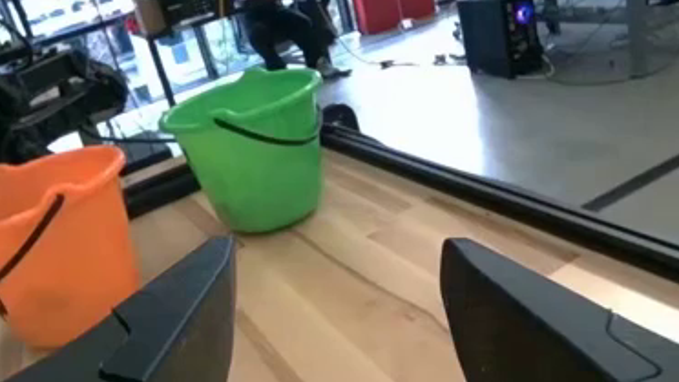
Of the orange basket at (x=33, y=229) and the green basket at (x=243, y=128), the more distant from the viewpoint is the green basket.
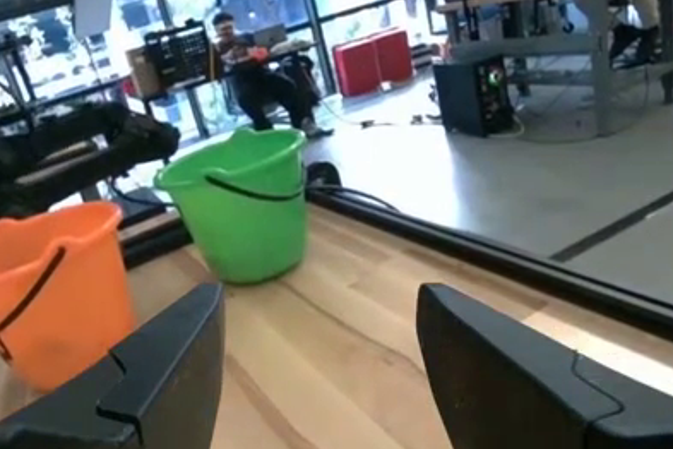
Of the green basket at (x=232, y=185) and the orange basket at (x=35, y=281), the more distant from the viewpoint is the green basket.
